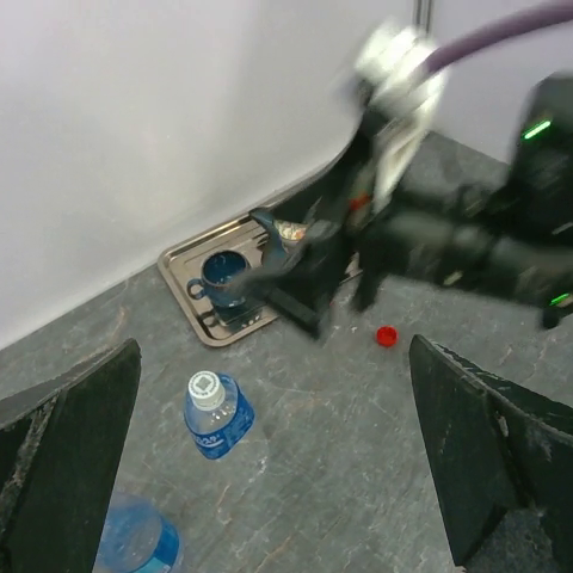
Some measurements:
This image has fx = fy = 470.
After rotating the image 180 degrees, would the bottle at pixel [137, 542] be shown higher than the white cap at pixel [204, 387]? Yes.
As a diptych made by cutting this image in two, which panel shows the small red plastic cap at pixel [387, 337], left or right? Right.
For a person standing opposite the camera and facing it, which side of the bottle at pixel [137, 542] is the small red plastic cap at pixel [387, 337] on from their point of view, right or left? Left.
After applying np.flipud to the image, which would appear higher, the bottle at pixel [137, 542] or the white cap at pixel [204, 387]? The bottle.
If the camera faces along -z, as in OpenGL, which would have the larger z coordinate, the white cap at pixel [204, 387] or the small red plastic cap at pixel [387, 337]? The white cap.
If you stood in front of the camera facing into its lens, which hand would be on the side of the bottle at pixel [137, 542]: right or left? Right.
